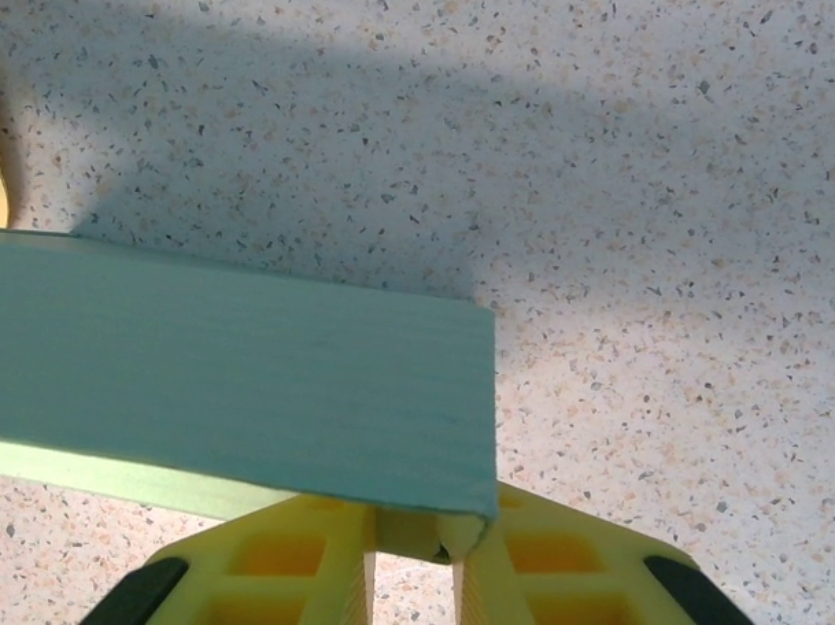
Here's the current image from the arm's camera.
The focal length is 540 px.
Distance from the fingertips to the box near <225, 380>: 4.0cm.
